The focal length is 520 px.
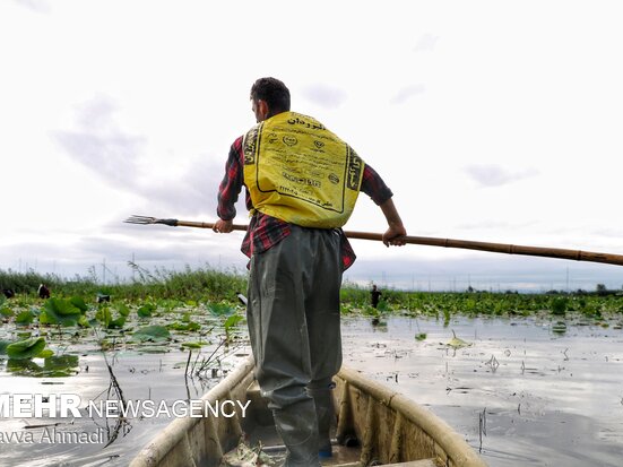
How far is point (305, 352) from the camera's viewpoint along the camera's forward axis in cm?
204

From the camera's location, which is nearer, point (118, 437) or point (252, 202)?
point (252, 202)

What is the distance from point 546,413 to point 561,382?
1244 mm

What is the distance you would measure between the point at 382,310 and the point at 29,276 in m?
11.8

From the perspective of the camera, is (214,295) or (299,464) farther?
(214,295)

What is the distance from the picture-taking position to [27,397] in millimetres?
3699

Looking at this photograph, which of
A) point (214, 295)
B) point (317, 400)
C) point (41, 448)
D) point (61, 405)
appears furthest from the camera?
point (214, 295)

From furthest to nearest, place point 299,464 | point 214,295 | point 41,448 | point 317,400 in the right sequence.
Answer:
point 214,295 > point 41,448 > point 317,400 > point 299,464

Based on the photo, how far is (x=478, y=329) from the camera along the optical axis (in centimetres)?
967

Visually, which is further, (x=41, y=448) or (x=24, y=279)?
(x=24, y=279)

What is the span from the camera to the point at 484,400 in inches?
160

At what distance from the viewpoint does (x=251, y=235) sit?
218 cm

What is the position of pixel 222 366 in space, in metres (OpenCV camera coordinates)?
(-0.94, 1.40, 5.42)

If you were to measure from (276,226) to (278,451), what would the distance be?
1374 millimetres

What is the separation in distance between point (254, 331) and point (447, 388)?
2.90 m

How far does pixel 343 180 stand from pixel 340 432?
1.66 m

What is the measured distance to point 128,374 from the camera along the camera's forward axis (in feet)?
15.6

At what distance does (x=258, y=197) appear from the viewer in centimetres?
219

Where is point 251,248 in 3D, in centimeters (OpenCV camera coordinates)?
(-25, 6, 216)

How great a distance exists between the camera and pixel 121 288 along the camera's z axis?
14.9 meters

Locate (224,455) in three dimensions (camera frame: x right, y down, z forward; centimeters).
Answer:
(-46, 117, 272)

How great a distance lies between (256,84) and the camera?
7.82ft

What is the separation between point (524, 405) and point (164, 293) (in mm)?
11793
